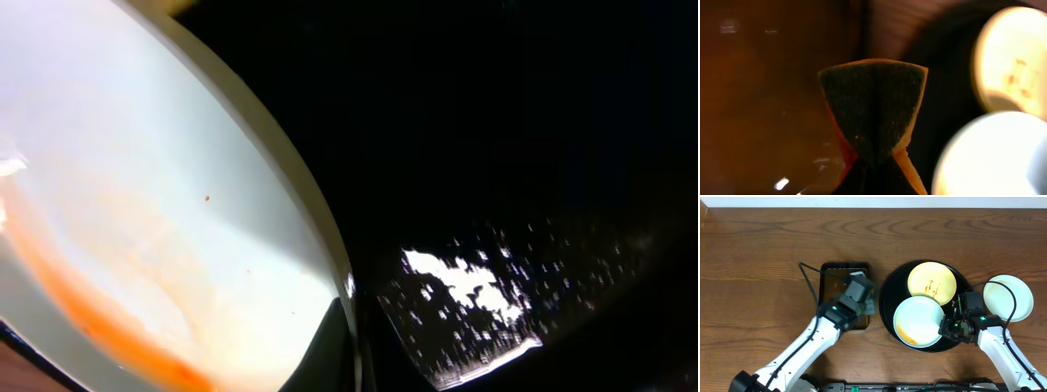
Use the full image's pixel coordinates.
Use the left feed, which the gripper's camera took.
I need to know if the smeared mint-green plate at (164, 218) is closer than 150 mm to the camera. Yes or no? yes
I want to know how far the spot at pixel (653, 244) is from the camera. 90 mm
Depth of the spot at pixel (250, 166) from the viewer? 101 mm
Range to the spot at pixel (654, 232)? 89 mm
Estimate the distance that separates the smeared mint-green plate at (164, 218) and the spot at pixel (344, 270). 63 mm
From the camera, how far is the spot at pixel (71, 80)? 105 mm
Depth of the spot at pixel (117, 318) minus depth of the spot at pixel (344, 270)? 42 mm
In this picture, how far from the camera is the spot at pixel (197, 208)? 110 mm
